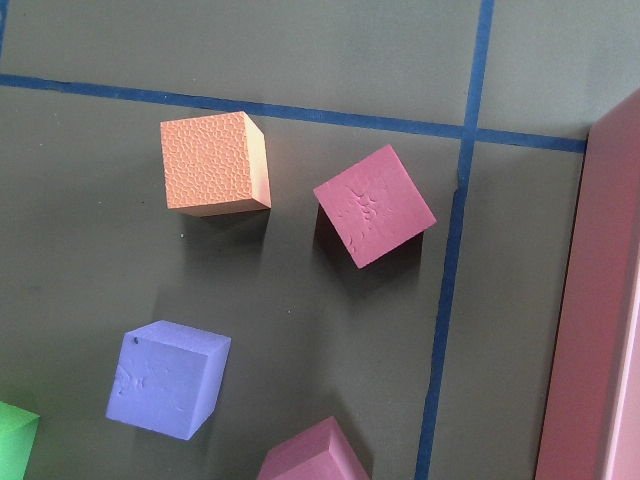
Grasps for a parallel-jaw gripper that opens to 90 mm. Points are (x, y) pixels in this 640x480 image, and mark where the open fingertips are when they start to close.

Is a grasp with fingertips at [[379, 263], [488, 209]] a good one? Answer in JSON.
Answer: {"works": false, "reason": "finger_hits_object"}

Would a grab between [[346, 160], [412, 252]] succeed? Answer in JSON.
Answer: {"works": true}

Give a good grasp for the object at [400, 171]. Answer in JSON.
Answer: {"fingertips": [[324, 238], [422, 180]]}

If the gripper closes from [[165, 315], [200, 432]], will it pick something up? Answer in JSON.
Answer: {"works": true}

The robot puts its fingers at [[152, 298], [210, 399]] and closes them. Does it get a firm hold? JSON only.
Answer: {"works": false, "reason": "finger_hits_object"}

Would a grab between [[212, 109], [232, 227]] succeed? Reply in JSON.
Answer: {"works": true}

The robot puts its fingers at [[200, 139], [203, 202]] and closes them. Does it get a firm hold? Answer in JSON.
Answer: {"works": false, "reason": "too_narrow"}

